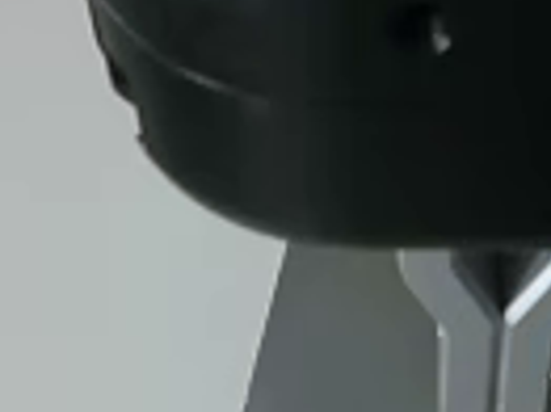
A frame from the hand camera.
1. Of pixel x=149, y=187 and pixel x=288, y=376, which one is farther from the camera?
Pixel x=149, y=187
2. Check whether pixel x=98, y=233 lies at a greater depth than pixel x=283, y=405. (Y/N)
Y
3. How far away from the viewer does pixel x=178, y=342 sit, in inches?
~13.0 inches
